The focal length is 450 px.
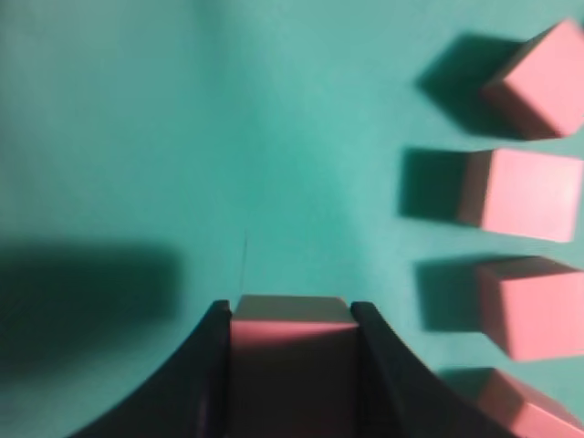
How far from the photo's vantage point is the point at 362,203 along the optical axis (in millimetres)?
193

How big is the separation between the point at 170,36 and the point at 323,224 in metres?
0.106

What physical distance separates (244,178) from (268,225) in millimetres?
23

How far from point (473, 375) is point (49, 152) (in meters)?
0.211

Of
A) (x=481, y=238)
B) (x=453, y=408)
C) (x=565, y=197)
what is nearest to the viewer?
(x=453, y=408)

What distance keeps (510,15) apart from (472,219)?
92 mm

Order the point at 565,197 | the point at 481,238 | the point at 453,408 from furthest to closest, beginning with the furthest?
1. the point at 481,238
2. the point at 565,197
3. the point at 453,408

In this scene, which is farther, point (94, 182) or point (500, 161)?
point (94, 182)

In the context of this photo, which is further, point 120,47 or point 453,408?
point 120,47

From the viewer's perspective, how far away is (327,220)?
0.194 m

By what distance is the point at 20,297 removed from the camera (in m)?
0.203

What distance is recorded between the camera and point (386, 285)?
19.4 cm

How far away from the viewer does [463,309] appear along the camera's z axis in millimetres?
194

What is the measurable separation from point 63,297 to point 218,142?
0.323 ft

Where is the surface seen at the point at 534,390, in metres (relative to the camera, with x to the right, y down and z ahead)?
(0.101, 0.079, 0.190)

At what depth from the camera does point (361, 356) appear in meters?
0.103

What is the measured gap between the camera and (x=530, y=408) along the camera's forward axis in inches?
6.57

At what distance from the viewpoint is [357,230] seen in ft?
0.635

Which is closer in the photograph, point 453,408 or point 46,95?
point 453,408

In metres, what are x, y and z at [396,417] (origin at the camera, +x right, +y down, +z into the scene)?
(0.017, 0.036, 0.076)

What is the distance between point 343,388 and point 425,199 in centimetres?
10.6

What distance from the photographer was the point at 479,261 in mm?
192

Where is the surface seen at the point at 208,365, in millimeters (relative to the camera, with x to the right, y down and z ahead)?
(-17, 32, 87)
